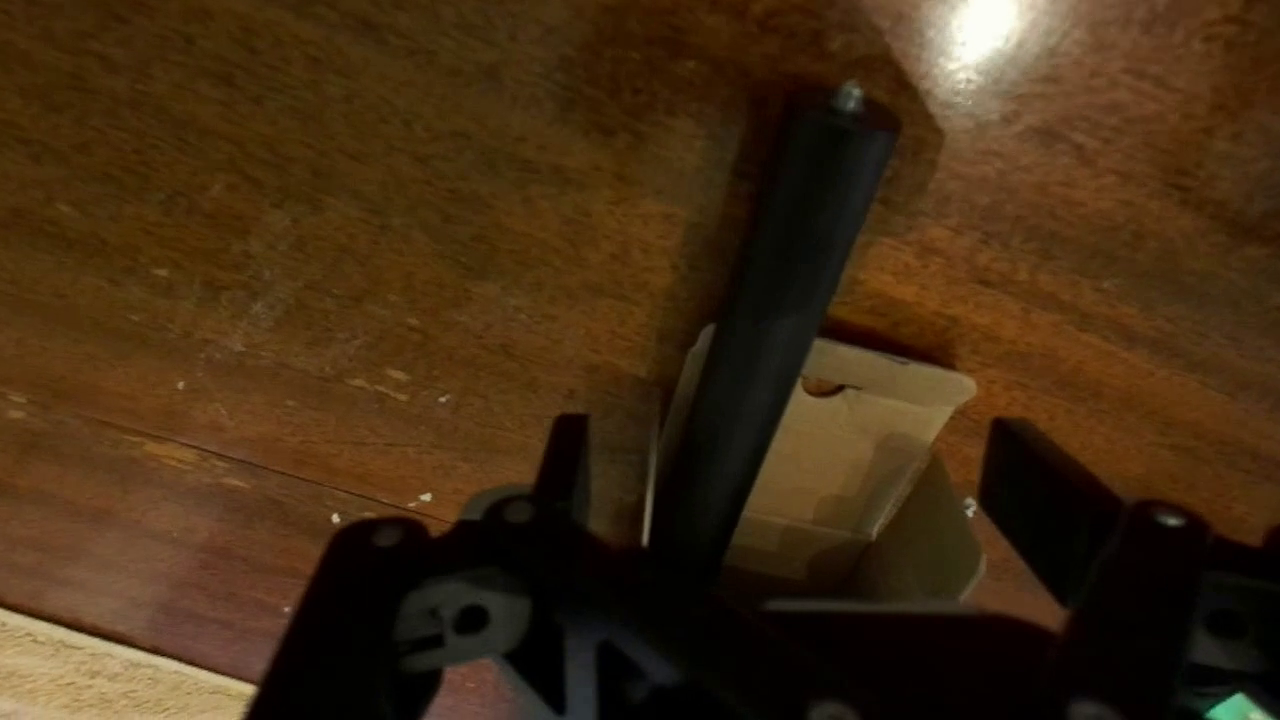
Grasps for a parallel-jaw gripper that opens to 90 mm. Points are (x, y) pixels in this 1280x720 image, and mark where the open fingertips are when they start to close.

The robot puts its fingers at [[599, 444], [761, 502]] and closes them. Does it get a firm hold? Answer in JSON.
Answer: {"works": false, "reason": "off_balance"}

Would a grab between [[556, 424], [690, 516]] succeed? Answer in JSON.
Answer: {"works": false, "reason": "off_balance"}

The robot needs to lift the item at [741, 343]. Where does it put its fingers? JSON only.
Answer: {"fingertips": [[672, 314], [829, 357]]}

